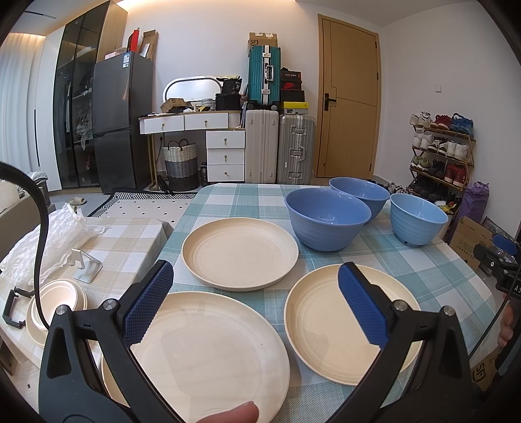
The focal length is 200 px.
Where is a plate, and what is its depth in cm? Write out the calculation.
Position in the image: (232, 253)
Opposite edges: (181, 254), (298, 254)
Span in pixels = 298 − 181 = 117 px
Physical span ≈ 20.7 cm
Depth = focal length × physical span ÷ span in pixels = 200 × 20.7 ÷ 117 = 35.4 cm
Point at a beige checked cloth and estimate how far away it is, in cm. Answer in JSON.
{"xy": [129, 247], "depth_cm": 56.8}
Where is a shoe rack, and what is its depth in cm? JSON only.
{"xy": [418, 152], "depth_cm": 200.2}
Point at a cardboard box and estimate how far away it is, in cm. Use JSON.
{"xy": [257, 38], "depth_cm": 198.6}
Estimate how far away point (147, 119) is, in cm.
194.5
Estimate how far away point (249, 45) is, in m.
2.011
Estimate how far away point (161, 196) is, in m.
2.140
